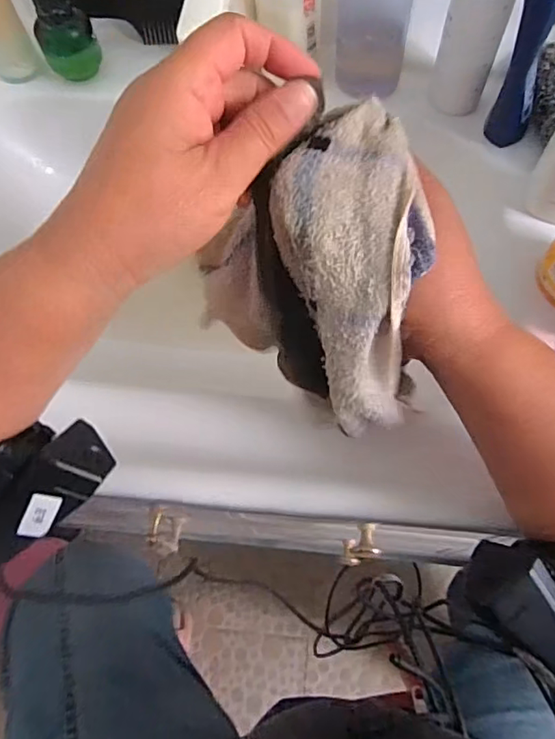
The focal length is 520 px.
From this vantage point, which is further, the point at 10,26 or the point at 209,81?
the point at 10,26

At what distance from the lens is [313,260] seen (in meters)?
0.22

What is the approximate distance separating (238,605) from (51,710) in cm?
56.2

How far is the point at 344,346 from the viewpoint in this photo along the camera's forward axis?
232 mm

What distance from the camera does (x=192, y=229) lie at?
0.20 m

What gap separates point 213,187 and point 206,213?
0.01 metres

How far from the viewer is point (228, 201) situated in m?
0.21

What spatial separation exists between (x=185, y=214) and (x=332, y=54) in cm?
34.3

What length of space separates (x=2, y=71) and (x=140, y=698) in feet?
1.94

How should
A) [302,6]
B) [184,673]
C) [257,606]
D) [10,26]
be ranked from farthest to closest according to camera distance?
[257,606] → [184,673] → [10,26] → [302,6]

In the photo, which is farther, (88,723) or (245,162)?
(88,723)

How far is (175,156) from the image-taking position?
0.19 m

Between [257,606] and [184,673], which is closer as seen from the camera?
[184,673]

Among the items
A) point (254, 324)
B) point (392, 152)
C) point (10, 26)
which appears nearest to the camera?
point (392, 152)

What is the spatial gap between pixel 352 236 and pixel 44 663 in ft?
1.68

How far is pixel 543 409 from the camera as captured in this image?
0.23m

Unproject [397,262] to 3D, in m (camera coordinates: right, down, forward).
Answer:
(0.052, -0.048, 0.215)

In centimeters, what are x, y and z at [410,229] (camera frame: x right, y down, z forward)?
(5.9, -6.5, 21.9)

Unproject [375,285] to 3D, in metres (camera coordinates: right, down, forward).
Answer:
(0.043, -0.039, 0.219)

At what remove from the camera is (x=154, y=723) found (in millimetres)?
554

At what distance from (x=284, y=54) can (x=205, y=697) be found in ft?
1.98

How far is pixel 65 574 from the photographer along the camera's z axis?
0.60m

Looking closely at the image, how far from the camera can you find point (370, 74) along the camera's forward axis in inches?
16.98
